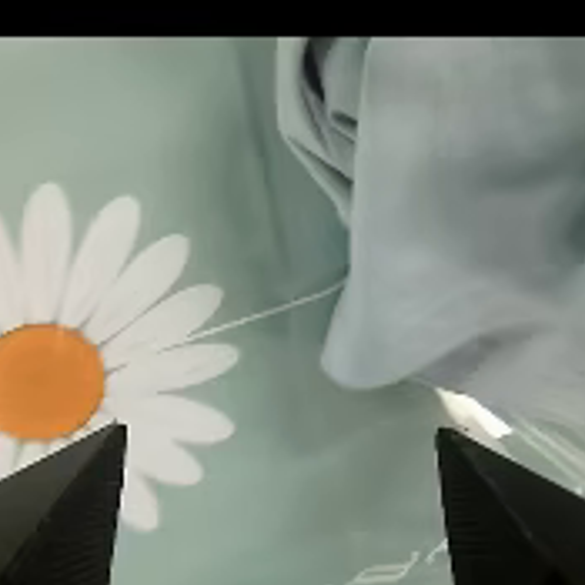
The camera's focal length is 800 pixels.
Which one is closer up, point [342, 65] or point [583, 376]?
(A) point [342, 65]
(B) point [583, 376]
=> A
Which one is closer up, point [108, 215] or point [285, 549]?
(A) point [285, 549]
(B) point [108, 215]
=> B
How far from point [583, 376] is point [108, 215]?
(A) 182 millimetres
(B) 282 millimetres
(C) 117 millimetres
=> A
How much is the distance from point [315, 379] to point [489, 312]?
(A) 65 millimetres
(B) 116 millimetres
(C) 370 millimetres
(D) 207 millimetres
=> A
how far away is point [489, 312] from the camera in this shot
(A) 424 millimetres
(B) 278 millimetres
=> B
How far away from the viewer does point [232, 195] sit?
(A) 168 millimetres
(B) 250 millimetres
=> B
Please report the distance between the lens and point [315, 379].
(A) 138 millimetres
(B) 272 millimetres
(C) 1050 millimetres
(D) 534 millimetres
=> B
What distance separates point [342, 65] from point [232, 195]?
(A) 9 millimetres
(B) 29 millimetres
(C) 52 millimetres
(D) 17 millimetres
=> C
